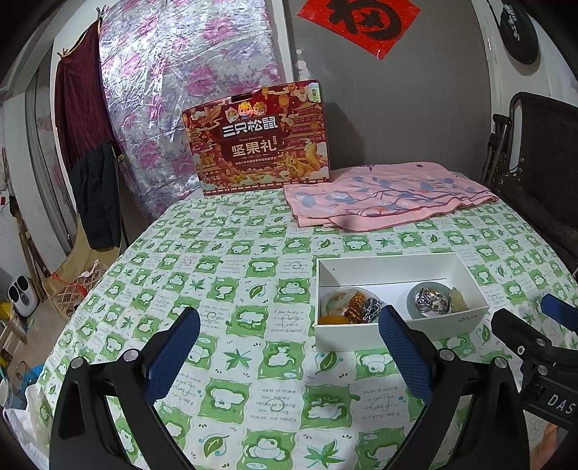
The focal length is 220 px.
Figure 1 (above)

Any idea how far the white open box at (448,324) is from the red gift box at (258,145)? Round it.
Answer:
about 0.56 m
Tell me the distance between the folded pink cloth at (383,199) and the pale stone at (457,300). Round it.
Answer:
about 0.29 m
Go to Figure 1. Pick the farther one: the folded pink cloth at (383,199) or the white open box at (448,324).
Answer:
the folded pink cloth
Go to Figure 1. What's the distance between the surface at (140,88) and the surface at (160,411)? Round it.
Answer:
about 0.98 m
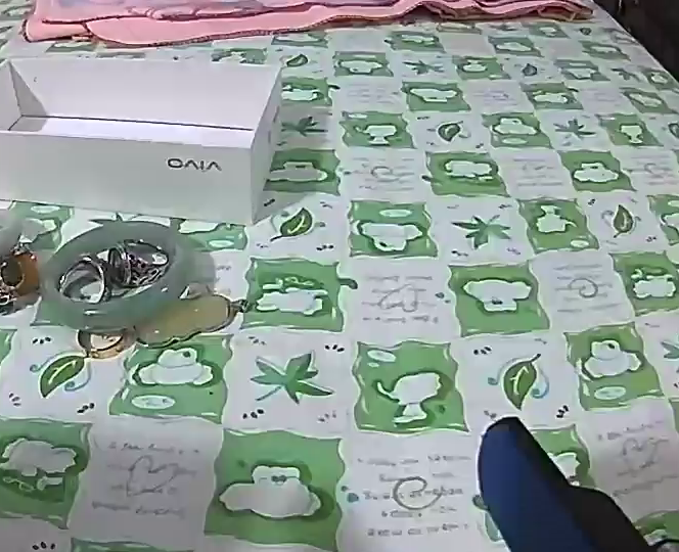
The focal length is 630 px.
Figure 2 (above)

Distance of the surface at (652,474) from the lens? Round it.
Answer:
about 0.22 m
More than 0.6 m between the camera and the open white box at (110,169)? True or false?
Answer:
false
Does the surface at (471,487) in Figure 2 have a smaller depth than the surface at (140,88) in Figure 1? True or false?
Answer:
true
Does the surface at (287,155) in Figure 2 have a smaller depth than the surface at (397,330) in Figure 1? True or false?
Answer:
false
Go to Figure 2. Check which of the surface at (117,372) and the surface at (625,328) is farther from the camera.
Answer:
the surface at (625,328)
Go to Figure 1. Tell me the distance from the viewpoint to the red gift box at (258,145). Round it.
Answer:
about 0.54 m
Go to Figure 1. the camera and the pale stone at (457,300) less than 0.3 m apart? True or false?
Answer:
true
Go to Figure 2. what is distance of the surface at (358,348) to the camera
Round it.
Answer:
about 0.26 m
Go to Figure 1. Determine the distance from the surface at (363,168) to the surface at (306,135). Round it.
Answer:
about 0.24 m
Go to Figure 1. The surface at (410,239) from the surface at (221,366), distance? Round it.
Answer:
about 0.33 m
